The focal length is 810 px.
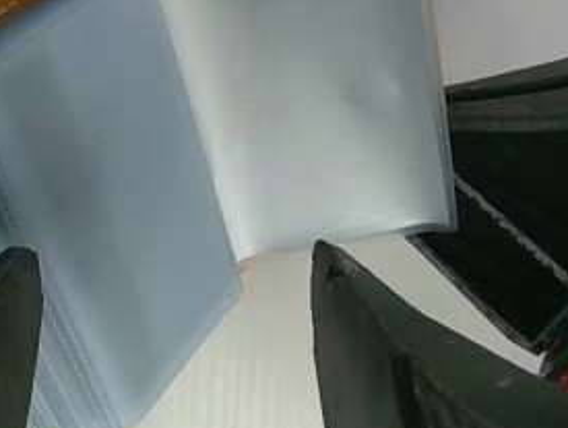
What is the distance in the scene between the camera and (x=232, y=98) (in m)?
0.194

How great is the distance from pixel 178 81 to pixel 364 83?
43mm

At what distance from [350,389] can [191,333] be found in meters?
0.090

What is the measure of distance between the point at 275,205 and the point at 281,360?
0.235 feet

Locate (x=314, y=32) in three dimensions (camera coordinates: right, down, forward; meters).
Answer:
(0.007, -0.041, 0.183)

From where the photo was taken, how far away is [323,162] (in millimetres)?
203

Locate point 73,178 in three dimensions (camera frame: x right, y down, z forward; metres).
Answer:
(-0.044, -0.007, 0.163)

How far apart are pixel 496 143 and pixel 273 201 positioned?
5.6cm

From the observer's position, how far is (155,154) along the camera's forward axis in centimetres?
18.2

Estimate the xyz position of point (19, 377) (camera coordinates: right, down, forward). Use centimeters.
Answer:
(-4.2, 2.6, 12.4)

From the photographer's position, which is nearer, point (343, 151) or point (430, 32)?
point (430, 32)

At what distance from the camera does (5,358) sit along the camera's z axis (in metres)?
0.114

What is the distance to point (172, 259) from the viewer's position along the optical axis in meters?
0.192

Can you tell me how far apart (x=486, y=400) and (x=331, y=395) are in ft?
0.165

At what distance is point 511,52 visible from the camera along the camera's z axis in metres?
0.308

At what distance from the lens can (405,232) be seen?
21.4 cm

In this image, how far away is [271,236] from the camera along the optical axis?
218mm

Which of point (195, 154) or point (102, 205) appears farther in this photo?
point (195, 154)

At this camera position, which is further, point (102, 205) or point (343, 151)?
point (343, 151)

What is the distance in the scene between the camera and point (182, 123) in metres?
0.188

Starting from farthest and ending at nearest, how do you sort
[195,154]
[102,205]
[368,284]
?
[195,154] > [102,205] > [368,284]

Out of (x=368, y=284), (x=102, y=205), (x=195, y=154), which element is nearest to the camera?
(x=368, y=284)
